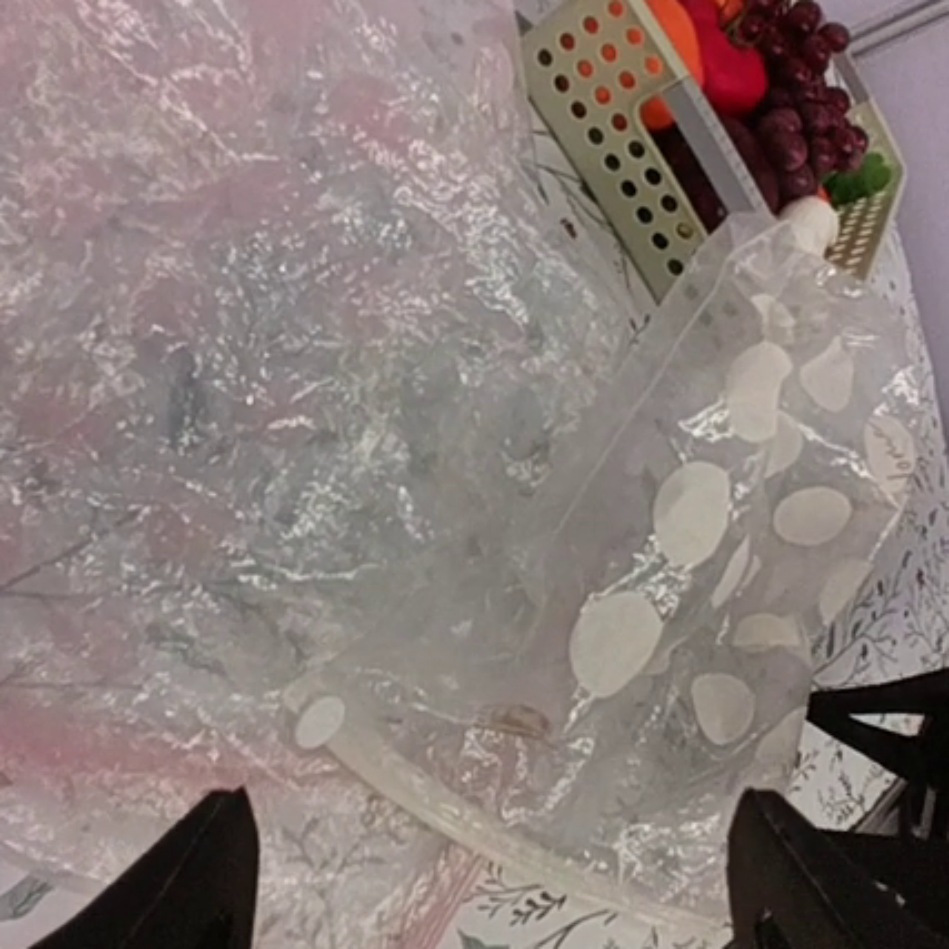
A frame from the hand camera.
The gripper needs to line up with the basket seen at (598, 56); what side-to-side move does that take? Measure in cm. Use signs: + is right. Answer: 4.6
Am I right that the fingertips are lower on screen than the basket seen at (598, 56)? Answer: yes
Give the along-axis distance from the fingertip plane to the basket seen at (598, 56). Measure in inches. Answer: 11.1
